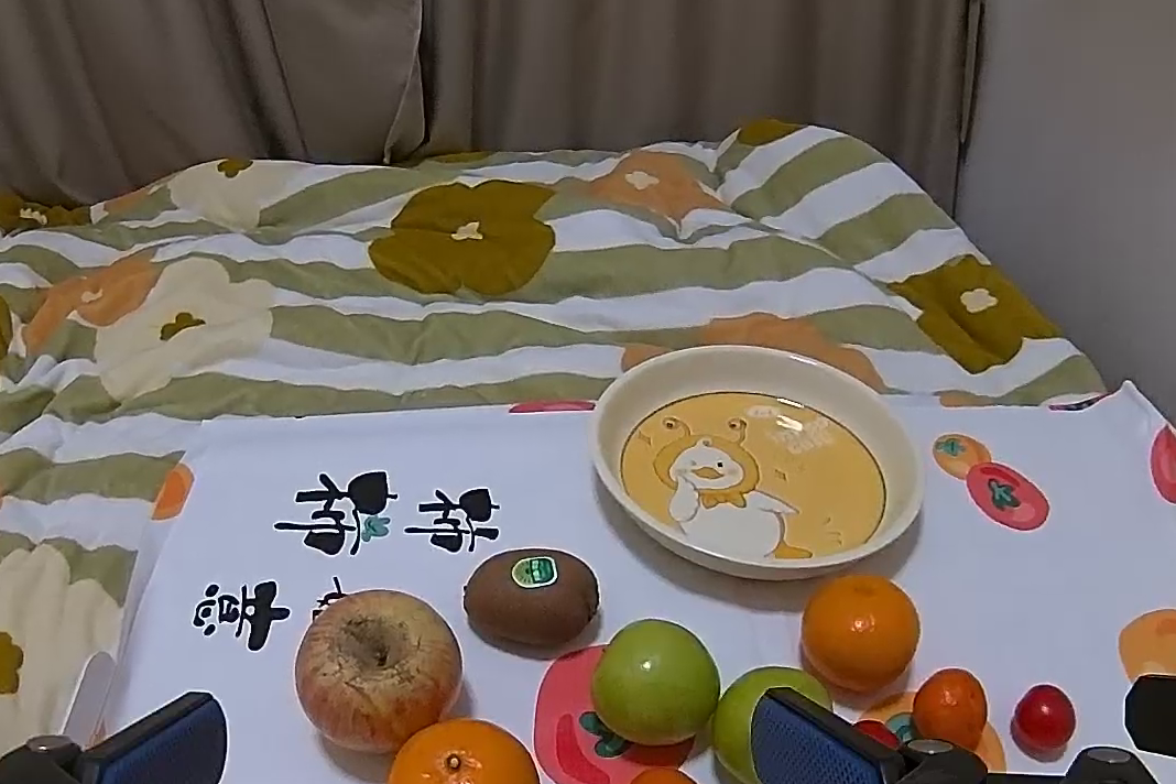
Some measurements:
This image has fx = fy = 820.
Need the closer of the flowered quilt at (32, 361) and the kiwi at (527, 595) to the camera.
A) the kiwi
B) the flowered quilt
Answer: A
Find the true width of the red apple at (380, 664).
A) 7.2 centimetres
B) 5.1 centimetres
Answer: A
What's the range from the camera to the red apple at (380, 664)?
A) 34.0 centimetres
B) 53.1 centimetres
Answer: A
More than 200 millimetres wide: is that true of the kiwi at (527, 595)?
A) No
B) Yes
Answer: A
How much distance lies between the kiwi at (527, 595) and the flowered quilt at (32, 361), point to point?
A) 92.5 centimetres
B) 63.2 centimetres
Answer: A
